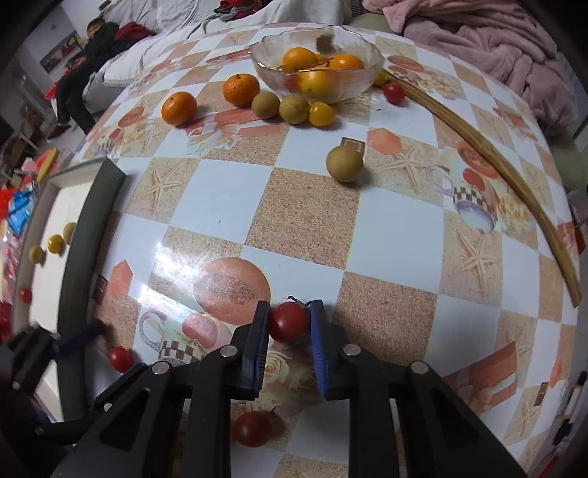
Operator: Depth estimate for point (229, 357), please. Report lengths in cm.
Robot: 7.5
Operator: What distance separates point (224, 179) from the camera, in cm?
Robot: 16.3
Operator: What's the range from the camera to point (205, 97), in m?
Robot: 0.204
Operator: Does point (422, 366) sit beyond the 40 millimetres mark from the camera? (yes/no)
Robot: Yes
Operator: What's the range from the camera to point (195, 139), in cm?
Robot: 18.2
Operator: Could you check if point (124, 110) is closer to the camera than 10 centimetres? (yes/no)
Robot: No
